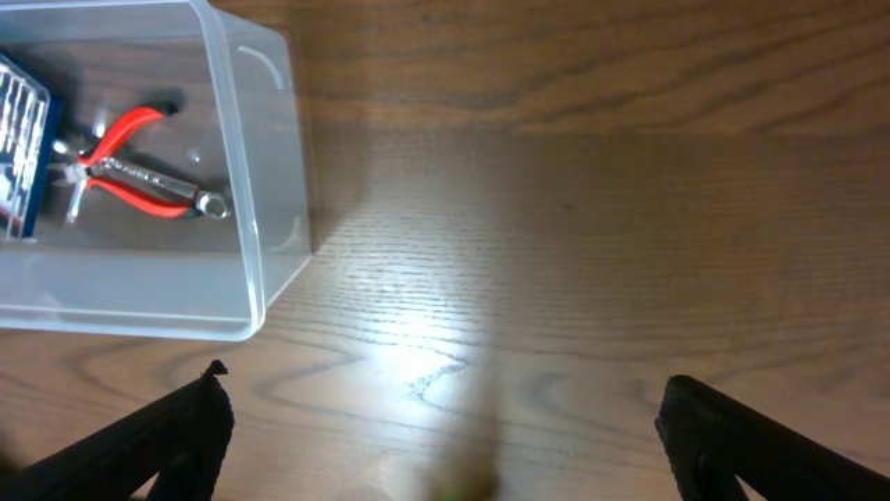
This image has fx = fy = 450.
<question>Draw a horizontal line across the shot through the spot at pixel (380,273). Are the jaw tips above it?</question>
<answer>no</answer>
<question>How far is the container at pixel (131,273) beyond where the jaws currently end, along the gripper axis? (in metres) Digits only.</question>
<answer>0.240</answer>
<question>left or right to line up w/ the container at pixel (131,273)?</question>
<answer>left</answer>
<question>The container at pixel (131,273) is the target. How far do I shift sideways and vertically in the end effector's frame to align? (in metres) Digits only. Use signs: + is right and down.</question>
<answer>[-0.246, 0.093]</answer>
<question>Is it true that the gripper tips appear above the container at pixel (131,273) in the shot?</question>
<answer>no</answer>
